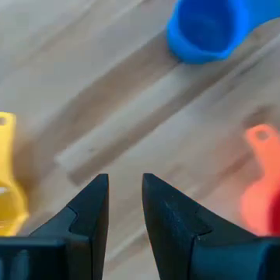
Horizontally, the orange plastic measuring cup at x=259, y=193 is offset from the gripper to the right.
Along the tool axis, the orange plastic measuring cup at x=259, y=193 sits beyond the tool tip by 14.1 centimeters.
